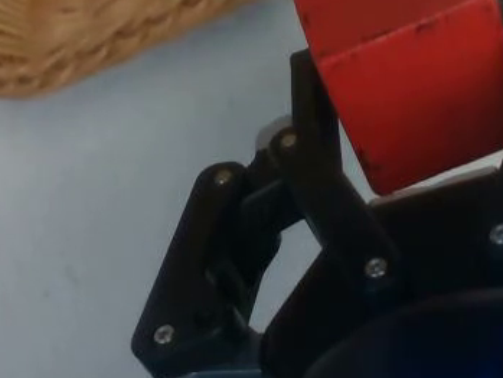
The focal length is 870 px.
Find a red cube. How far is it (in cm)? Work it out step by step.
Pixel: (402, 120)
Opposite edges: (330, 95), (501, 22)
Span in the image = √((501 - 330)² + (95 - 22)²) = 186 px
True span ≈ 4.2 cm
Depth = focal length × true span / span in the image = 870 × 4.2 / 186 = 19.6 cm
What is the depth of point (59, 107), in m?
0.393
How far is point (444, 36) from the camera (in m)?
0.196
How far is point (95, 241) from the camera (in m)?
0.428
